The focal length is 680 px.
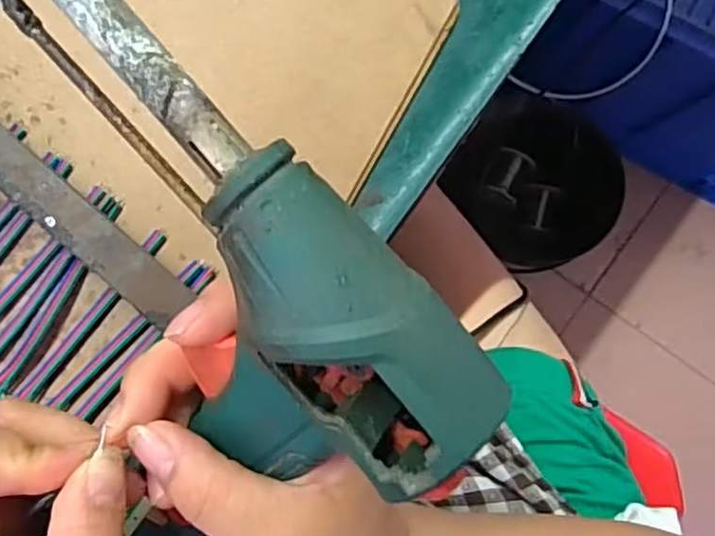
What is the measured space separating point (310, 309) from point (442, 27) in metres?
0.196

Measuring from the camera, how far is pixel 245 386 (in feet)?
0.620

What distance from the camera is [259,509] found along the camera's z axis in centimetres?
18.9

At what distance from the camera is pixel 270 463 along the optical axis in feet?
0.646

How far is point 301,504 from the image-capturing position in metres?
0.194

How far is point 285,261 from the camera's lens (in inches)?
6.12

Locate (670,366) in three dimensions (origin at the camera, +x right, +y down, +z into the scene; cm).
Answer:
(47.0, 15.8, 111.3)

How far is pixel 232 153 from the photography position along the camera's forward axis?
0.162m

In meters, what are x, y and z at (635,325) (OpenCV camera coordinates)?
(0.422, 0.096, 1.125)

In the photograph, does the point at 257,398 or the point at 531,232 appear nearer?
the point at 257,398

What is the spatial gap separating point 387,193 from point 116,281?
0.401 feet

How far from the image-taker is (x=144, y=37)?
160 millimetres

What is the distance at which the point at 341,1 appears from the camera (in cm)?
30.6

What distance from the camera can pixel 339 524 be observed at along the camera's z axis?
0.199 m

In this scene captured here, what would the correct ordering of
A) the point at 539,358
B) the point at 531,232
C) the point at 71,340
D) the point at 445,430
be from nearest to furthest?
the point at 445,430
the point at 71,340
the point at 539,358
the point at 531,232

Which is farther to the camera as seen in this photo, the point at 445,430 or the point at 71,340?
the point at 71,340

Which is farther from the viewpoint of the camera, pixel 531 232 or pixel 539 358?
pixel 531 232

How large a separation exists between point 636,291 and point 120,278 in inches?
39.89

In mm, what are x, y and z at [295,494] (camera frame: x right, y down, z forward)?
(-19, 67, 195)

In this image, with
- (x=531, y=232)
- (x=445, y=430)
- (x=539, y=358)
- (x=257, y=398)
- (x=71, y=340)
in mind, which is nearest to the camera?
(x=445, y=430)

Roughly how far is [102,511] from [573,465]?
13.06 inches

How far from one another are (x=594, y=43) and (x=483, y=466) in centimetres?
61.7

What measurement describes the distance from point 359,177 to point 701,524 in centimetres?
102.1
